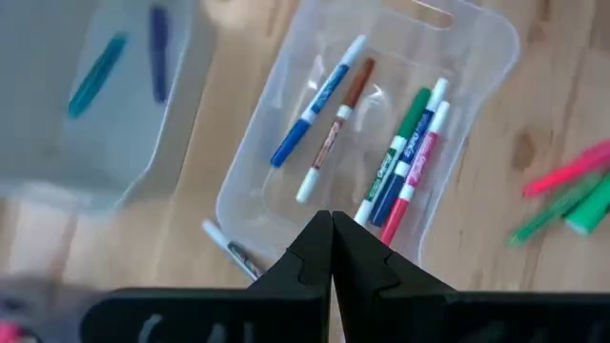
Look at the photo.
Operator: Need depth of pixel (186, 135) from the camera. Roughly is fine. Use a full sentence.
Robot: The range from the camera to pixel (186, 135) is 27 cm.
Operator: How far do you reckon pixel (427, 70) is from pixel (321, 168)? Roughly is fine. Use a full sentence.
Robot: Pixel (321, 168) lies at a distance from pixel (427, 70) of about 13 cm.
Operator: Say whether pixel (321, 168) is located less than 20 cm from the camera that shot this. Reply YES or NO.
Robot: NO
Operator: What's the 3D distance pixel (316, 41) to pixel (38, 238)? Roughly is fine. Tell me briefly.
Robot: Straight-line distance, pixel (316, 41) to pixel (38, 238): 32 cm.
